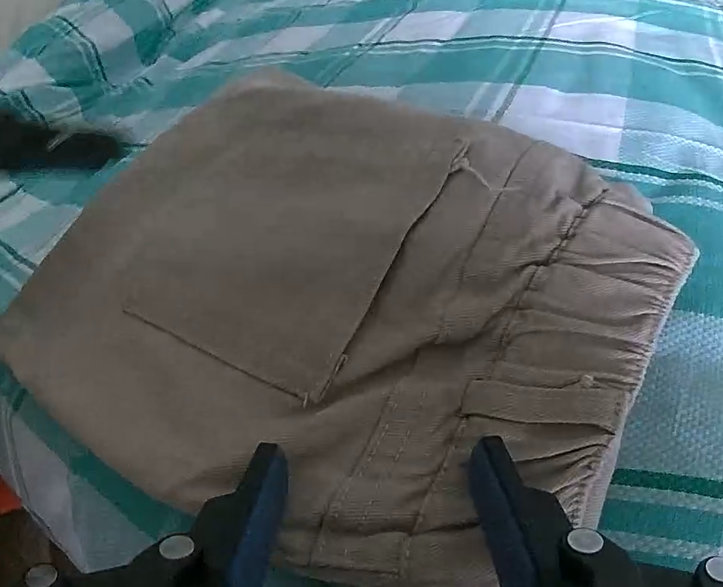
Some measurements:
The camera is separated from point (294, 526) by 0.113 metres.
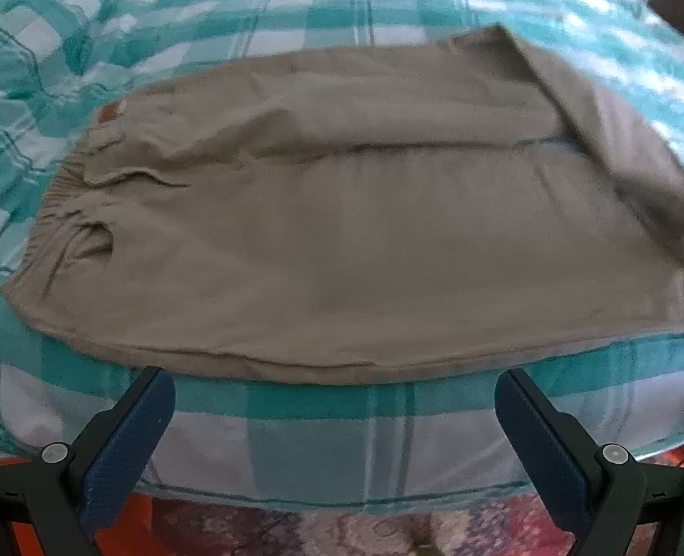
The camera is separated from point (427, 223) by 0.297 metres.
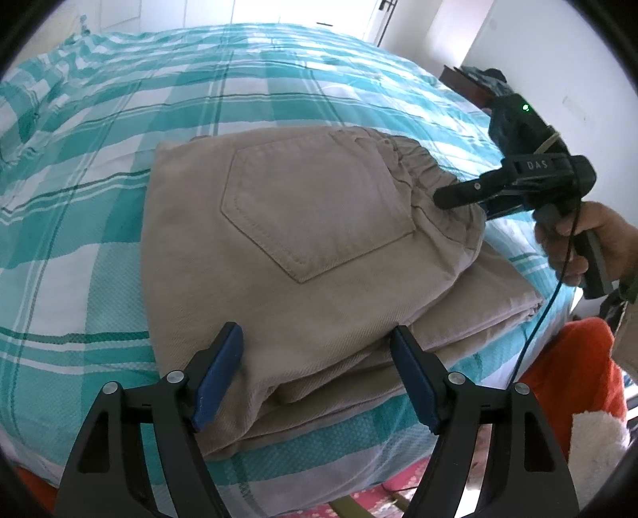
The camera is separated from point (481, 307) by 0.141 metres.
